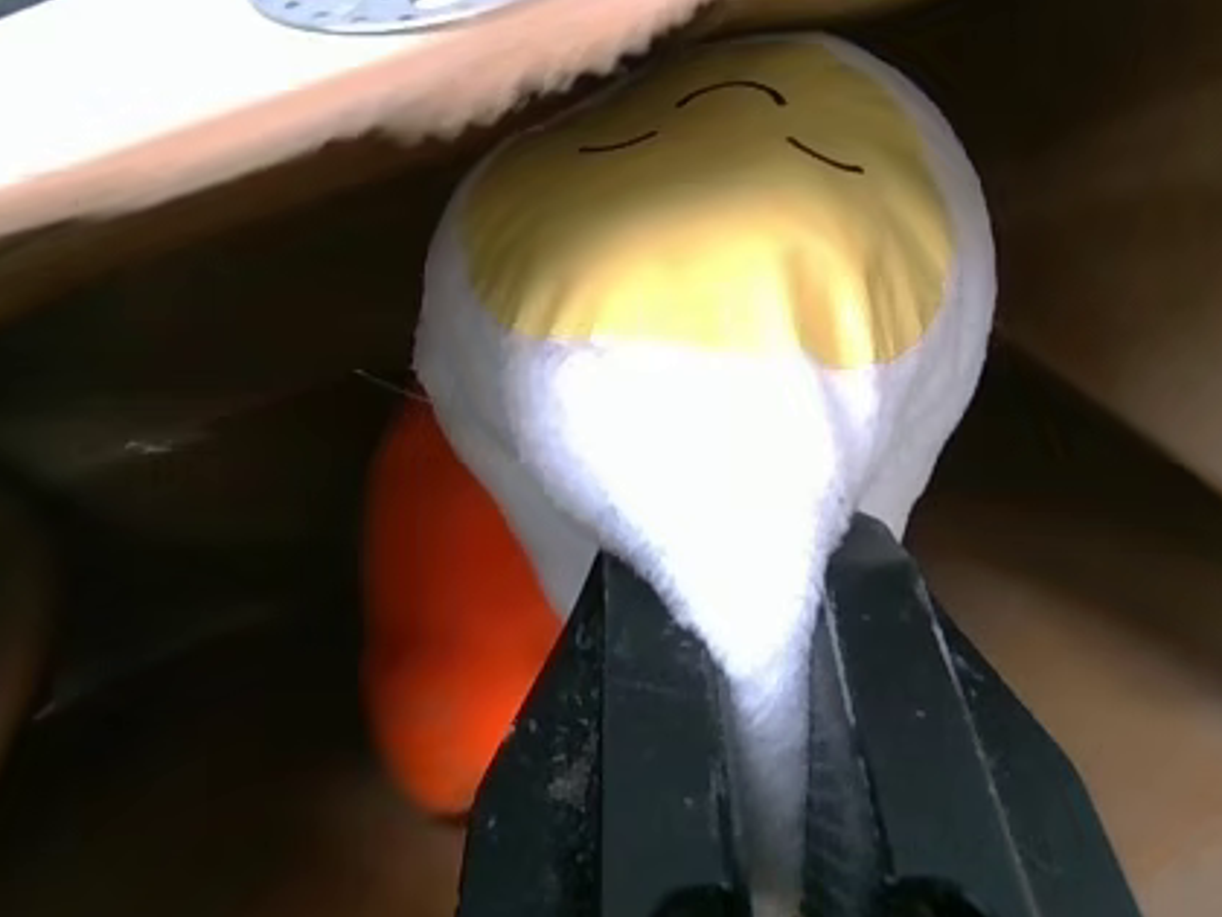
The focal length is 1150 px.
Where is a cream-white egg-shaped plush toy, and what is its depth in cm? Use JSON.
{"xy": [705, 327], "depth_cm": 8.1}
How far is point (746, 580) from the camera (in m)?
0.074
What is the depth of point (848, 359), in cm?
8.2
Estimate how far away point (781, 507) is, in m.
0.075
